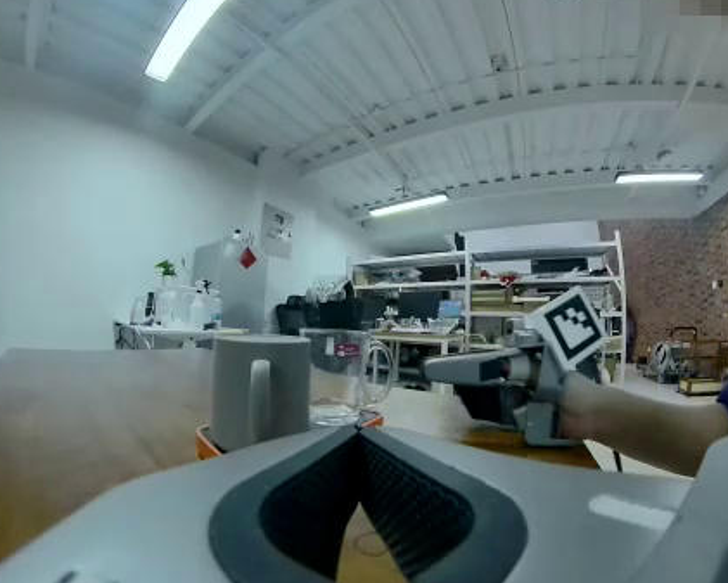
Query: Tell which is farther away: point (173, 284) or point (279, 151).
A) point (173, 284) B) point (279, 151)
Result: B
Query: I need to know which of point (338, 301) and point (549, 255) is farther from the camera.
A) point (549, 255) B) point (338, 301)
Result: A
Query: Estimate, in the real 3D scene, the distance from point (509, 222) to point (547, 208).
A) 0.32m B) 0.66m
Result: B
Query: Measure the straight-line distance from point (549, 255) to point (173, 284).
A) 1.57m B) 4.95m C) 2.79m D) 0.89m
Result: B
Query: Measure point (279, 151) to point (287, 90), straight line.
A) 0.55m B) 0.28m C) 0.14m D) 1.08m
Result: D
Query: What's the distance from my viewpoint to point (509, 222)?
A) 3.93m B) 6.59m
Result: A
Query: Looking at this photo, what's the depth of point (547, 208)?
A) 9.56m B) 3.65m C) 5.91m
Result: B
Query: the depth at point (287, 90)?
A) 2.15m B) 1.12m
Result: A
